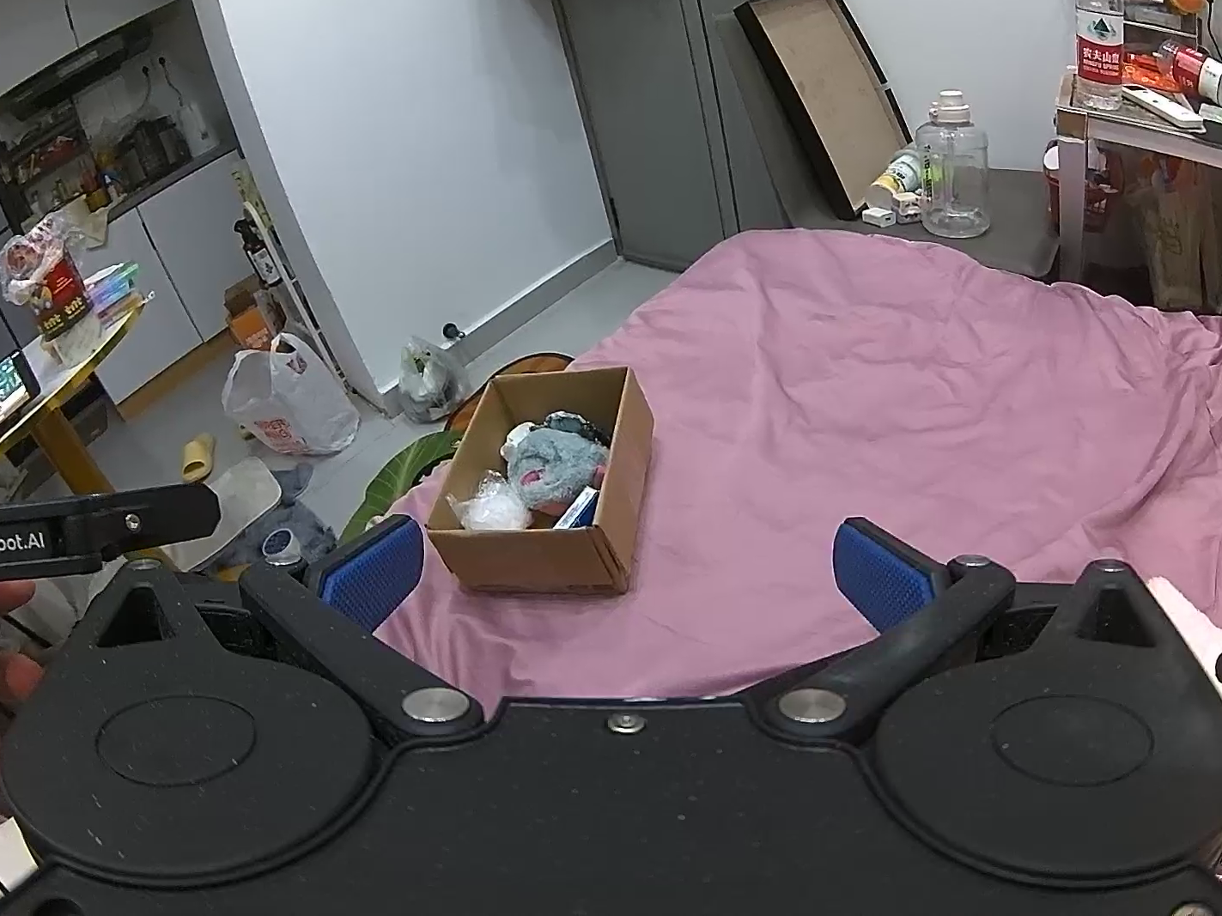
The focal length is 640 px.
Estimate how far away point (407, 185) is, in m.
1.504
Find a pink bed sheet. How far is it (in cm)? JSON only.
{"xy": [823, 379], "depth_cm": 66.1}
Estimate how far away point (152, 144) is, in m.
2.003
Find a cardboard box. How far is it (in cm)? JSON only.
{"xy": [538, 561], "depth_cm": 49.1}
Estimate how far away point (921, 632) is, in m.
0.068
